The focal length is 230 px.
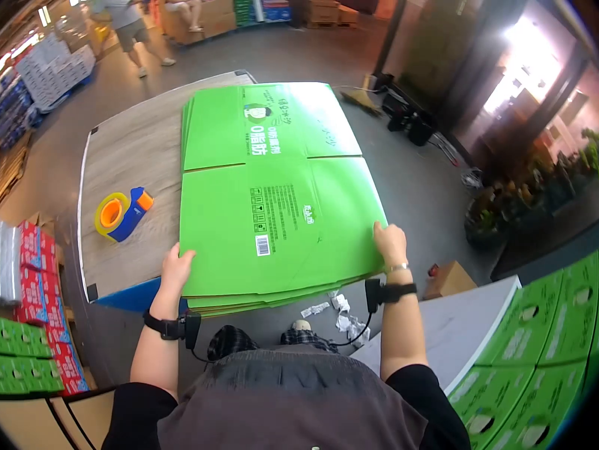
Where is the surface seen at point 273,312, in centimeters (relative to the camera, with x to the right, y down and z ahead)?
(-13.4, 47.0, 116.5)

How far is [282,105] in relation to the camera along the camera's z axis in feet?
2.122

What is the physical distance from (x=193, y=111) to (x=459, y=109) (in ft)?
9.112

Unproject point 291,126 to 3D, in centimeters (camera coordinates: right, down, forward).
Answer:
(-2.0, -28.0, 61.2)

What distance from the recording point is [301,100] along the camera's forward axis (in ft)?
2.192

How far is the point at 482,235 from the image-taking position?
1.510 meters

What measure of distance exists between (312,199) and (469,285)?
1.438 metres

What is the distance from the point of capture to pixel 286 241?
47.9 centimetres

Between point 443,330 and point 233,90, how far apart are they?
1156 mm

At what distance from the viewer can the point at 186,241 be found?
0.440 m

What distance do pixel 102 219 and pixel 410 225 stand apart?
73.55 inches

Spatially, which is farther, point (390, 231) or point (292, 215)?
point (292, 215)

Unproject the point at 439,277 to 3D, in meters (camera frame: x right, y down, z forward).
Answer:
(0.963, 0.360, 1.332)

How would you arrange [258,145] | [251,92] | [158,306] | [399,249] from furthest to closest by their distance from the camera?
[251,92]
[258,145]
[399,249]
[158,306]

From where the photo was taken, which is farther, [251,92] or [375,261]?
[251,92]

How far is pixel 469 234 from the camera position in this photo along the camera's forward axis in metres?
1.667

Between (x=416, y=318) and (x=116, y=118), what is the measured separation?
3.606 feet

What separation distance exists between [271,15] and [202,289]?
4469 millimetres

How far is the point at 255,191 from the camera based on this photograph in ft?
1.681

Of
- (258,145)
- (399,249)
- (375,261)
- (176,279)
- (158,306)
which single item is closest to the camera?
(158,306)

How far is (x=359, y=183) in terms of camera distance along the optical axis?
21.94 inches

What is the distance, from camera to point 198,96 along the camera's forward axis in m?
0.629

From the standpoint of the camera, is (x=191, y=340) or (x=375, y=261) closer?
(x=191, y=340)
